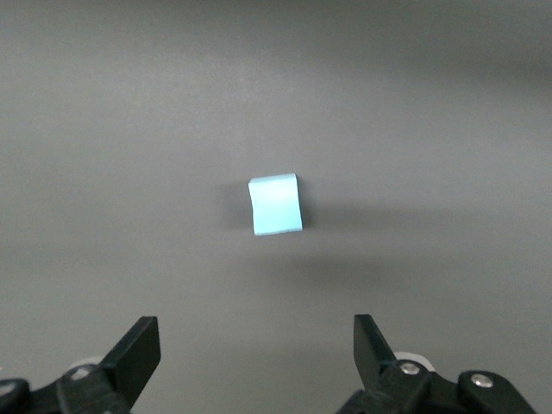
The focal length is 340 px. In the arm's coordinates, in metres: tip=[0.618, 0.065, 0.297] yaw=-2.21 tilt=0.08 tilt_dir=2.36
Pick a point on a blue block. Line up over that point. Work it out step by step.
Blue block: pixel (274, 197)
Spot straight below the gripper: (272, 227)
Error right in the picture ≈ 0.003 m
Error up in the picture ≈ 0.036 m
Picture right, in the arm's axes = (cos(yaw), sin(yaw)) = (cos(-2.21), sin(-2.21)) = (-0.597, -0.803)
Picture up, in the arm's axes = (-sin(yaw), cos(yaw)) = (0.803, -0.597)
Move = error right * picture right + error up * picture up = 0.003 * (-0.597, -0.803) + 0.036 * (0.803, -0.597) = (0.027, -0.024) m
Target = tip + move = (0.618, 0.065) + (0.027, -0.024) = (0.645, 0.041) m
Distance to move = sqrt(0.027^2 + (-0.024)^2) = 0.036 m
Lined up already (within 0.02 m)? 0.036 >= 0.02, so no
